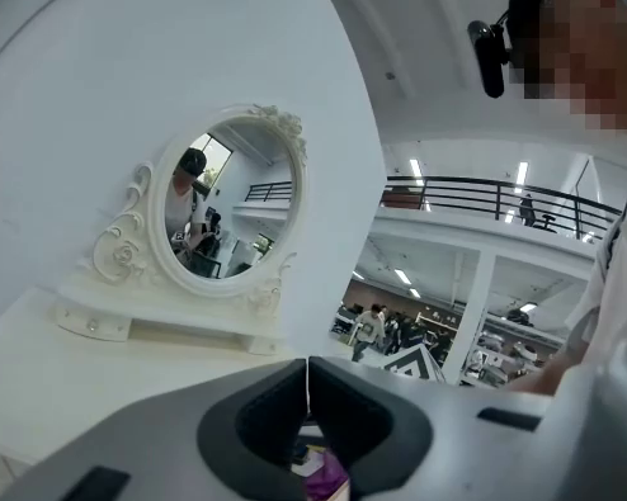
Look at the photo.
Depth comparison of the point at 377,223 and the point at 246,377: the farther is the point at 377,223.
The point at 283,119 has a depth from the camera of 620 millimetres.
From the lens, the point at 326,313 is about 1128 millimetres away.
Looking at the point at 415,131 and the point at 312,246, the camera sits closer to the point at 312,246.
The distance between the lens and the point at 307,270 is 908 millimetres.
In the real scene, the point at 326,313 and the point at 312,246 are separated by 474 millimetres, point to point.
